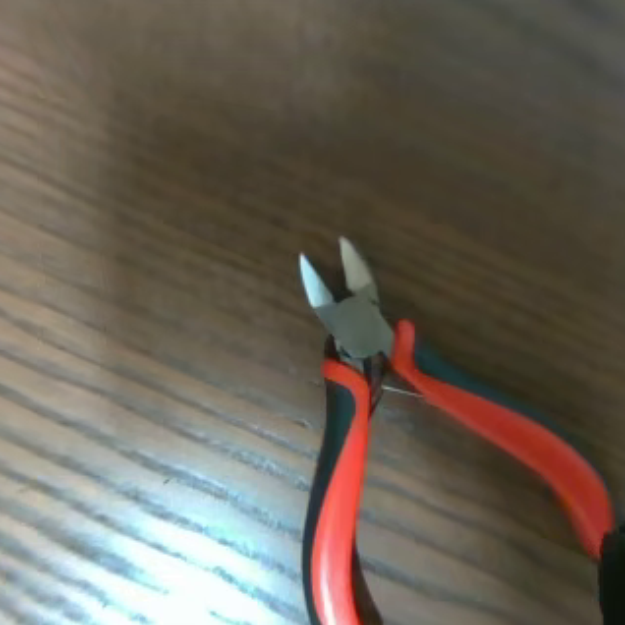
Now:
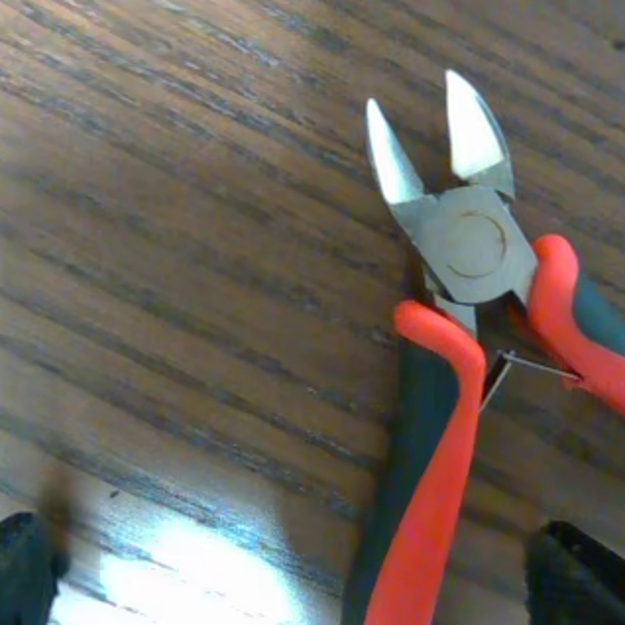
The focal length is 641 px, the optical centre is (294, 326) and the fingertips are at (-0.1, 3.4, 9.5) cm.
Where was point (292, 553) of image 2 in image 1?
[273, 514]
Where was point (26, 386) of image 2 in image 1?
[115, 418]
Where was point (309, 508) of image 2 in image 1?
[282, 485]
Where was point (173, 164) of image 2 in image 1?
[197, 291]
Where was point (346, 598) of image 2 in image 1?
[304, 541]
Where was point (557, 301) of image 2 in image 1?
[404, 355]
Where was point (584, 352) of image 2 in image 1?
[426, 383]
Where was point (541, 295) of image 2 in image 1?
[396, 352]
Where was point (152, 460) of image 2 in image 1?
[188, 460]
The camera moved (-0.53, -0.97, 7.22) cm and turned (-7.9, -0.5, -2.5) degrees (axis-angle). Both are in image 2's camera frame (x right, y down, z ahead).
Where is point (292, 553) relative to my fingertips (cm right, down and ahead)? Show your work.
In image 1: (273, 514)
Lens distortion: small
Corrected for the turn = (273, 514) rotated by (7.9, 0.5, 2.5) degrees = (273, 420)
Parallax in y = 420 − 553 = -133 px
Pixels from centre = 420 − 326 = 94 px
Depth = (focal length × move down − pixels from centre × move ahead) / parallax = (641 × (-0.97) − 94 × 7.22) / (-133) = (-621.77 − 678.68) / (-133) = -1300.45 / (-133) = 9.8 cm
Right of the camera = (x − centre x) × depth / focal length = (292 − 294) × 9.8 / 641 = 0.0 cm
Down from the camera = (y − centre y) × depth / focal length = (553 − 326) × 9.8 / 641 = 3.5 cm
Offset = (right, down, depth) − fingertips = (0.0, 3.5, 9.8) − (-0.1, 3.4, 9.5) = (0.1, 0.1, 0.3) cm
Between the fingers? yes
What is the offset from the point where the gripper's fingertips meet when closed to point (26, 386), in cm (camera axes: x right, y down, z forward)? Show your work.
In image 1: (115, 418)
Lens distortion: small
Corrected for the turn = (115, 418) rotated by (7.9, 0.5, 2.5) degrees = (121, 321)
Parallax in x = 121 − 26 = 95 px
Pixels from centre = 121 − 294 = -173 px
Depth = (focal length × move right − pixels from centre × move ahead) / parallax = (641 × (-0.53) − (-173) × 7.22) / 95 = (-339.73 − (-1249.06)) / 95 = 909.33 / 95 = 9.6 cm
Right of the camera = (x − centre x) × depth / focal length = (26 − 294) × 9.6 / 641 = -4.0 cm
Down from the camera = (y − centre y) × depth / focal length = (386 − 326) × 9.6 / 641 = 0.9 cm
Offset = (right, down, depth) − fingertips = (-4.0, 0.9, 9.6) − (-0.1, 3.4, 9.5) = (-3.9, -2.5, 0.1) cm
Between the fingers? no
